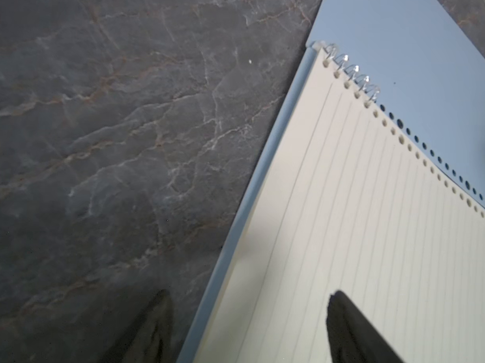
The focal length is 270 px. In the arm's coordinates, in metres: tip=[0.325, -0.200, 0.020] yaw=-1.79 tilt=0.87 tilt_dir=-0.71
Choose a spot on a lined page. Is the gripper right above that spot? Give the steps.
Lined page: pixel (363, 223)
Spot straight below the gripper: (231, 289)
Offset right in the picture ≈ 0.079 m
Offset up in the picture ≈ 0.025 m
Picture right, in the arm's axes = (cos(yaw), sin(yaw)) = (cos(-1.79), sin(-1.79)) = (-0.217, -0.976)
Picture up, in the arm's axes = (-sin(yaw), cos(yaw)) = (0.976, -0.217)
Move = offset right × picture right + offset up × picture up = 0.079 × (-0.217, -0.976) + 0.025 × (0.976, -0.217) = (0.007, -0.083) m
Target = tip + move = (0.325, -0.200) + (0.007, -0.083) = (0.332, -0.283) m
Length of the move = √(0.007² + (-0.083)²) = 0.083 m
Lined up (within 0.02 m)? 0.083 ≥ 0.02, so no
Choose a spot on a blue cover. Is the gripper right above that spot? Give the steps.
Blue cover: pixel (386, 23)
Spot straight below the gripper: (231, 289)
Offset right in the picture ≈ 0.134 m
Offset up in the picture ≈ 0.172 m
Picture right, in the arm's axes = (cos(yaw), sin(yaw)) = (cos(-1.79), sin(-1.79)) = (-0.217, -0.976)
Picture up, in the arm's axes = (-sin(yaw), cos(yaw)) = (0.976, -0.217)
Move = offset right × picture right + offset up × picture up = 0.134 × (-0.217, -0.976) + 0.172 × (0.976, -0.217) = (0.139, -0.168) m
Target = tip + move = (0.325, -0.200) + (0.139, -0.168) = (0.464, -0.368) m
Length of the move = √(0.139² + (-0.168)²) = 0.218 m
Lined up (within 0.02 m)? 0.218 ≥ 0.02, so no
